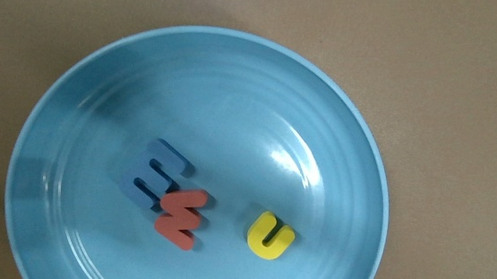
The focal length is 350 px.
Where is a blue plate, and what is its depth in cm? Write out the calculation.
Location: (341, 129)
Endpoints: (4, 202), (388, 202)
Span in the image = 388 - 4 = 384 px
Physical span ≈ 19.3 cm
Depth = focal length × physical span / span in the image = 350 × 19.3 / 384 = 17.6 cm
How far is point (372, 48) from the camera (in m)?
0.194
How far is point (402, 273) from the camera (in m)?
0.223
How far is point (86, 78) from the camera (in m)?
0.166
